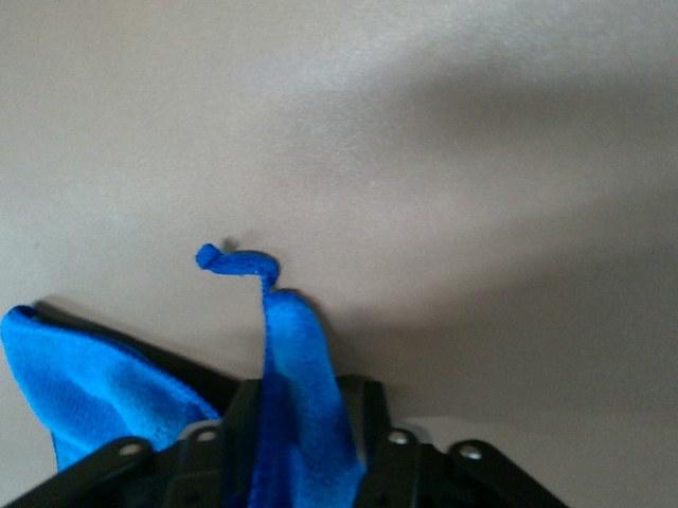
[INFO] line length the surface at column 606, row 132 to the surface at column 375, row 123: 63 millimeters
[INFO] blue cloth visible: yes
